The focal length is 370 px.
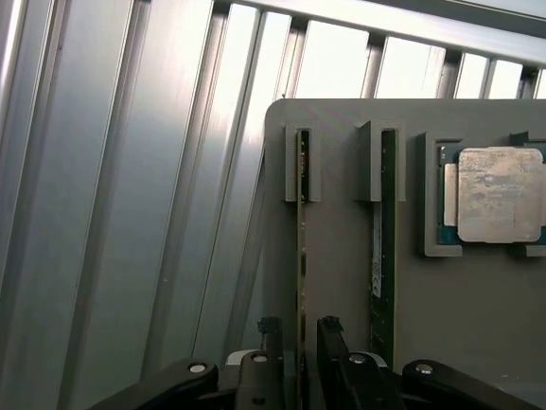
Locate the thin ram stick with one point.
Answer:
(302, 235)

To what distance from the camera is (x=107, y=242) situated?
0.189 meters

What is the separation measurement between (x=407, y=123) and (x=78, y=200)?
168 mm

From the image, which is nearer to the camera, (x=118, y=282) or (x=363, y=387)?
(x=363, y=387)

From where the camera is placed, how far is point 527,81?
0.189 m

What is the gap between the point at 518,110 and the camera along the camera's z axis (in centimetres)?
18.0

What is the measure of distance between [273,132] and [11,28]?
5.65 inches

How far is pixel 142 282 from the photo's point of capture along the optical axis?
0.621ft

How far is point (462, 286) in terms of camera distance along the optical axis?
182 mm

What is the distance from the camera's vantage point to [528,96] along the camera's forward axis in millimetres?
189

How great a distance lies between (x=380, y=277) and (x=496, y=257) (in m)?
0.064

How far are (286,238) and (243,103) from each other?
0.232 ft

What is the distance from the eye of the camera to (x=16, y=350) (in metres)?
0.191

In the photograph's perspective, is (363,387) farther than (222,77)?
No

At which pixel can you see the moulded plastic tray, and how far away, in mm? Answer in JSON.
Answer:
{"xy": [340, 158], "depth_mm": 180}

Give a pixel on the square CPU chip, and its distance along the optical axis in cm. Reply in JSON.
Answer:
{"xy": [499, 194], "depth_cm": 16.7}

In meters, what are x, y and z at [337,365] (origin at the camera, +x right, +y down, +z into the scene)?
(0.018, 0.045, 0.103)

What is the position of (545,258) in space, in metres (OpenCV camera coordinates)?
(0.134, 0.027, 0.181)

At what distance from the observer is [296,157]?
0.516 ft
